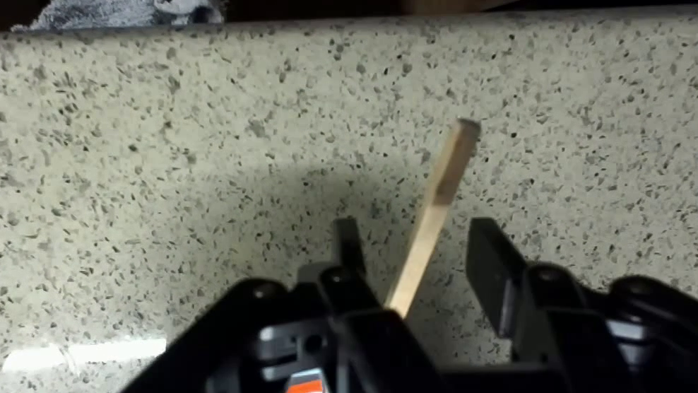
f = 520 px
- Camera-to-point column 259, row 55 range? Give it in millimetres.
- I'd say 231mm.
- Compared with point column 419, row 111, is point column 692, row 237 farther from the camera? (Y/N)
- Y
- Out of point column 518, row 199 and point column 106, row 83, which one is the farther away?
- I think point column 518, row 199.
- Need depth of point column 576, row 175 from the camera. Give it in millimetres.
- About 271mm from the camera.
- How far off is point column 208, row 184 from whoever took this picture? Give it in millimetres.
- Close to 239mm.
